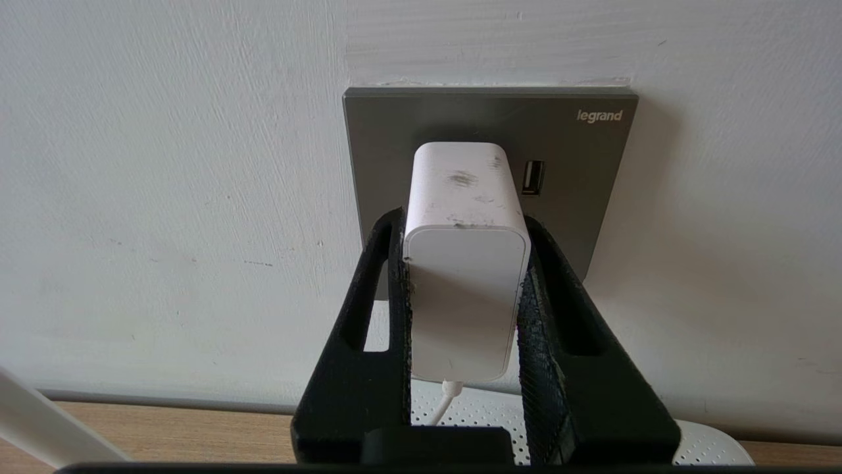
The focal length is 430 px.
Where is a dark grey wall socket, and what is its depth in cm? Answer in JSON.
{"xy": [556, 127], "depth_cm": 12.3}
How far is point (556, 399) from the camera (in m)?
0.073
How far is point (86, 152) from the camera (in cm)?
15.1
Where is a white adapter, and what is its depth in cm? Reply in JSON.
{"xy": [466, 236], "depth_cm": 9.8}
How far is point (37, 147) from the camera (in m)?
0.151
